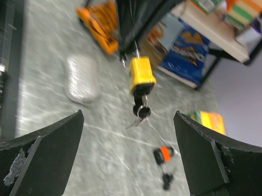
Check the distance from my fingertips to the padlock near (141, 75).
The gap is 2.3 inches.
